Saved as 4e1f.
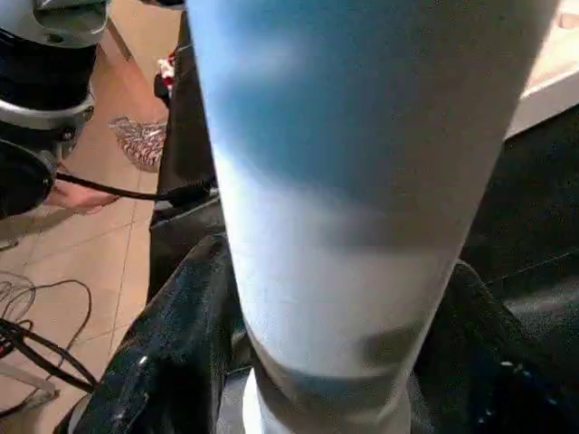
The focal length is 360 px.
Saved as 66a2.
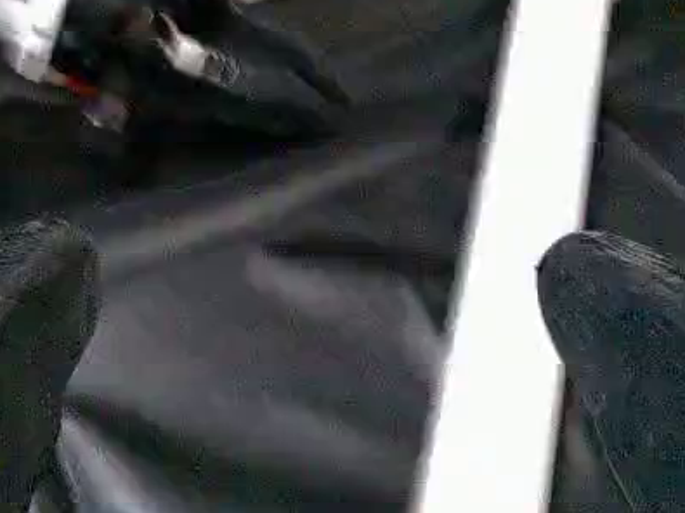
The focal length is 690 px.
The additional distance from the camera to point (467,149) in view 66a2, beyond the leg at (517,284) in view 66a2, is 4.6 centimeters.
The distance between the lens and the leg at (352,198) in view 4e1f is 4.9 centimeters.
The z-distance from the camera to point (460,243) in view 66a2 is 25.0 centimeters.
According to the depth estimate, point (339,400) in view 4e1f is 7.8 centimeters from the camera.
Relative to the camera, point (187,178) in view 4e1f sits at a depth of 38.7 centimeters.
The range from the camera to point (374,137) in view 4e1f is 4.4 centimeters.
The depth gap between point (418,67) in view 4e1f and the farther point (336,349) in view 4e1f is 2.7 centimeters.
